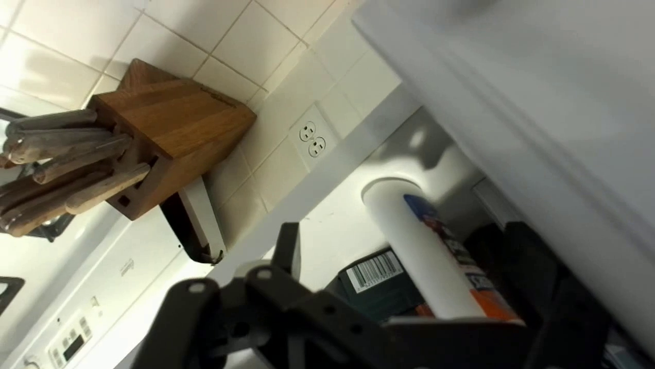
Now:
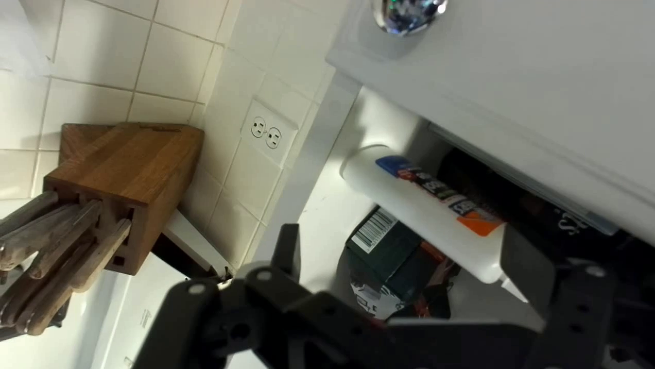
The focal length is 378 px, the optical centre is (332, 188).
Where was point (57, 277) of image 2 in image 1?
[60, 190]
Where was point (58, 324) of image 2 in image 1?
[51, 239]
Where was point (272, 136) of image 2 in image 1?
[316, 144]
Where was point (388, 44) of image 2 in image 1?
[465, 68]
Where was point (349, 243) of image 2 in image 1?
[342, 274]
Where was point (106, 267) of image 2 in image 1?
[108, 200]
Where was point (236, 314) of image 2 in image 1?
on the gripper
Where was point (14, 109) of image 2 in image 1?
[98, 28]
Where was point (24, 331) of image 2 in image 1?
[6, 228]
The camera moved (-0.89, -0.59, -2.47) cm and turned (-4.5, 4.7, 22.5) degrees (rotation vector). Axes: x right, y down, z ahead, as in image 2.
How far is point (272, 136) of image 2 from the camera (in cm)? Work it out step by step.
Same point in image 1: (316, 144)
Lens distortion: small
Corrected for the turn = (316, 144) rotated by (4.5, -4.7, -22.5) degrees = (263, 130)
Disparity in x = 263 - 272 = -9 px, too small to triangulate
Estimated depth ≈ 62.7 cm
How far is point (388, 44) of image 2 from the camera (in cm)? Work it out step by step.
Same point in image 1: (465, 68)
Lens distortion: small
Corrected for the turn = (465, 68) rotated by (4.5, -4.7, -22.5) degrees = (374, 1)
Disparity in y = 1 - 44 = -43 px
Pixels from centre = 1 - 188 = -187 px
Depth = (focal length × move down - pixels from centre × move ahead) / disparity = (378 × (-0.59) - (-187) × (-2.47)) / (-43) = (-223.02 - 461.89) / (-43) = -684.91 / (-43) = 15.9 cm
